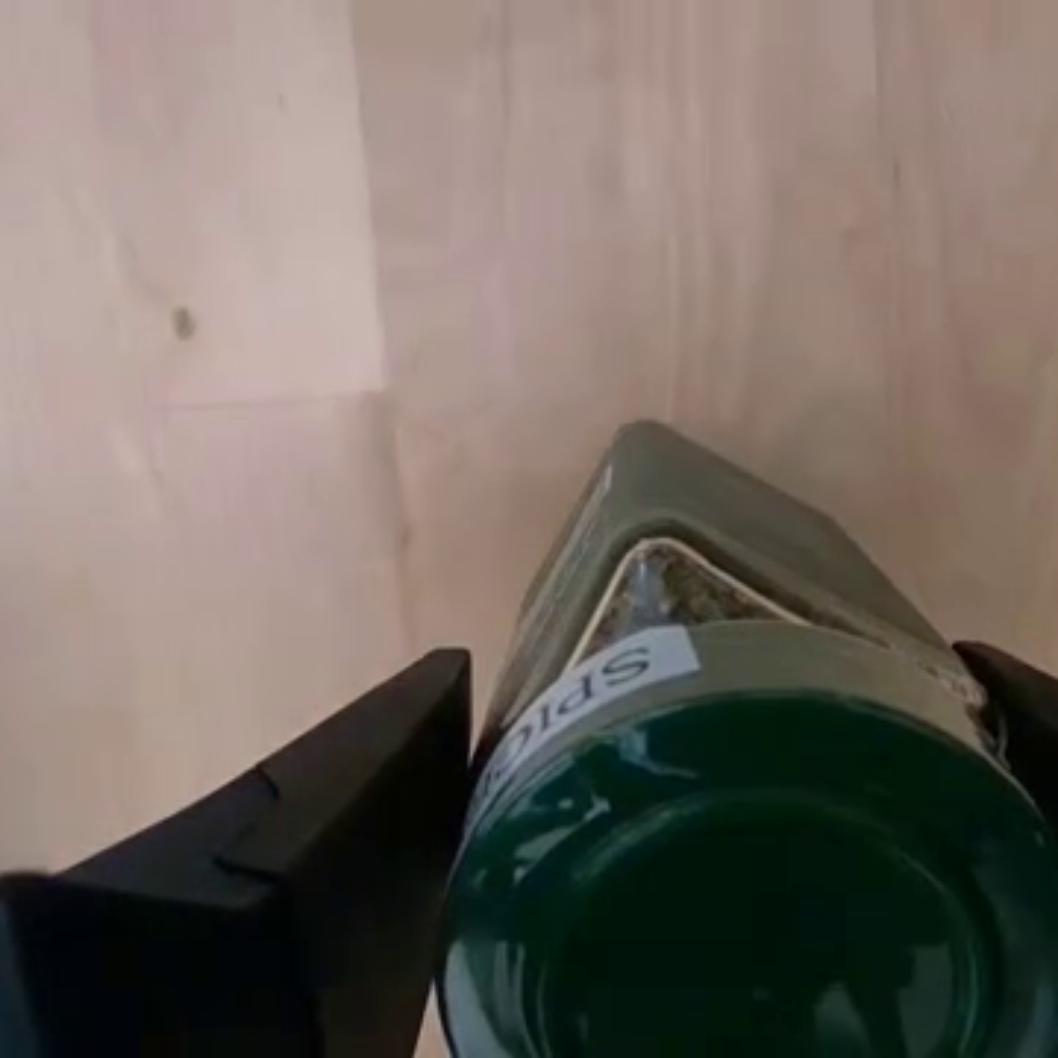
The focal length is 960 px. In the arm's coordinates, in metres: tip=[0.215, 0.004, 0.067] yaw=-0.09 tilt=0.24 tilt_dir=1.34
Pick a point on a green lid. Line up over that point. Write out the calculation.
Green lid: at (509, 880)
Going straight down, the gripper lands at: (706, 706)
Error right in the picture ≈ -0.019 m
Error up in the picture ≈ 0.001 m
Picture right, in the arm's axes = (cos(yaw), sin(yaw)) = (cos(-0.09), sin(-0.09)) = (0.996, -0.090)
Picture up, in the arm's axes = (-sin(yaw), cos(yaw)) = (0.090, 0.996)
Move = error right × picture right + error up × picture up = -0.019 × (0.996, -0.090) + 0.001 × (0.090, 0.996) = (-0.019, 0.003) m
Goal = tip + move = (0.215, 0.004) + (-0.019, 0.003) = (0.196, 0.007) m
Length of the move = √((-0.019)² + 0.003²) = 0.019 m
Already lined up (within 0.02 m)? 0.019 < 0.02, so yes
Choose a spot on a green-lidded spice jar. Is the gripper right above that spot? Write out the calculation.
Green-lidded spice jar: at (683, 636)
Going straight down, the gripper lands at: (706, 706)
Error right in the picture ≈ -0.007 m
Error up in the picture ≈ 0.016 m
Picture right, in the arm's axes = (cos(yaw), sin(yaw)) = (cos(-0.09), sin(-0.09)) = (0.996, -0.090)
Picture up, in the arm's axes = (-sin(yaw), cos(yaw)) = (0.090, 0.996)
Move = error right × picture right + error up × picture up = -0.007 × (0.996, -0.090) + 0.016 × (0.090, 0.996) = (-0.006, 0.017) m
Goal = tip + move = (0.215, 0.004) + (-0.006, 0.017) = (0.209, 0.021) m
Length of the move = √((-0.006)² + 0.017²) = 0.018 m
Lined up (within 0.02 m)? 0.018 < 0.02, so yes
